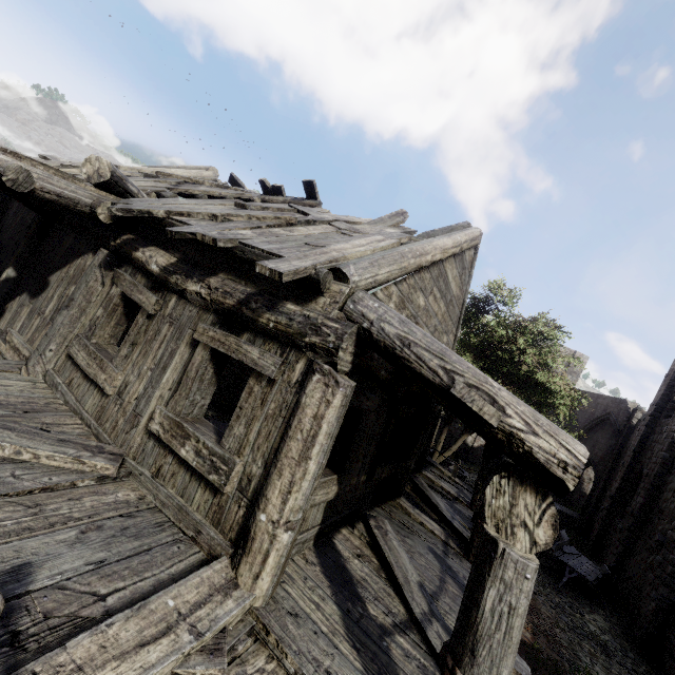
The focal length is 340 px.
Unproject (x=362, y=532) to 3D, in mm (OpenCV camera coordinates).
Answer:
(387, 3040, 5273)

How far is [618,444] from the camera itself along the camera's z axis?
23.6m

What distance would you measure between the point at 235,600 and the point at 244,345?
235 cm

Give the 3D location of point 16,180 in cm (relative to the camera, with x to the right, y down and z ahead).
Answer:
(-393, -192, 413)

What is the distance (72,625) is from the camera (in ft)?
7.55

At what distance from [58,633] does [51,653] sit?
197 mm

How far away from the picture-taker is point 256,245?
3.93 metres

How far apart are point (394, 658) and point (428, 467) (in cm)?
995

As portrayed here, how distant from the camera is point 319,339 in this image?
3434 mm

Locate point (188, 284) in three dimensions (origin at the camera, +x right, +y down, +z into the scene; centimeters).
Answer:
(-198, -71, 447)

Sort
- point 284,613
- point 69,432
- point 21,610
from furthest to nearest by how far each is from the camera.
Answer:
point 69,432 → point 284,613 → point 21,610

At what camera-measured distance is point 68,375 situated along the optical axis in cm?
516

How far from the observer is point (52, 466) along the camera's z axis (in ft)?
11.7

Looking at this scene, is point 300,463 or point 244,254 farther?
point 244,254

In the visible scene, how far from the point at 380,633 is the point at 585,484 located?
120ft

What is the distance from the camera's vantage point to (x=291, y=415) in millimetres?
3385

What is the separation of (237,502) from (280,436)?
81 cm

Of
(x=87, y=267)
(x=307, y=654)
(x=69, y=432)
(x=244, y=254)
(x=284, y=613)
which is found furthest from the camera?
(x=87, y=267)

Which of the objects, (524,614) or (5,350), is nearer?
(524,614)

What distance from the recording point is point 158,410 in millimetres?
4020

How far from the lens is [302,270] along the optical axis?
331 cm

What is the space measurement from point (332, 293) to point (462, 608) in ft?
9.65
